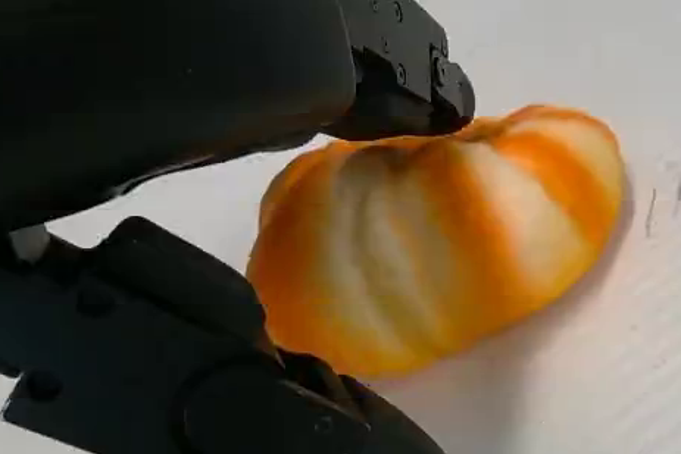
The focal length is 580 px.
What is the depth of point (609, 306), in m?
0.145
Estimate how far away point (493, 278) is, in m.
0.142
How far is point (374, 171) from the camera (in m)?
0.145
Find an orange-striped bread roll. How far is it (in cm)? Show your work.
Location: (403, 249)
Endpoints: (420, 139), (458, 350)
Span in pixels = sqrt((458 - 420)**2 + (350 - 139)**2) = 214 px
Real span ~ 5.5 cm
Distance = focal length * real span / span in pixels = 580 * 5.5 / 214 = 14.9 cm
